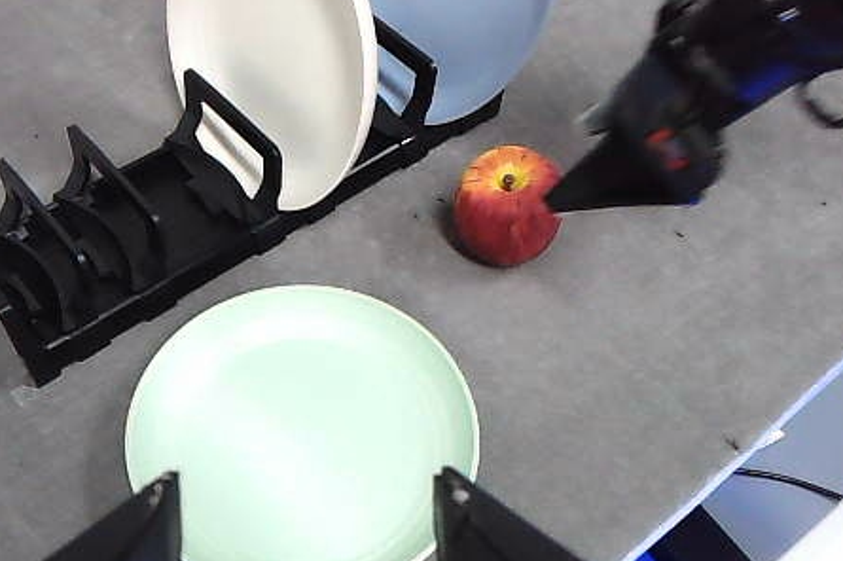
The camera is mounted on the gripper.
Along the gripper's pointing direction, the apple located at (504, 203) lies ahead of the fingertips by 41.5 cm.
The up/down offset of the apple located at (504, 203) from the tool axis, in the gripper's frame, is 4.5 cm down.
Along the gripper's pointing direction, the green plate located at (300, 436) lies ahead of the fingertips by 34.0 cm.
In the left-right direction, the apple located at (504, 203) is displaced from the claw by 12.2 cm to the right.
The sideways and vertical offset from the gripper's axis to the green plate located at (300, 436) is 0.6 cm to the left and 16.9 cm down.
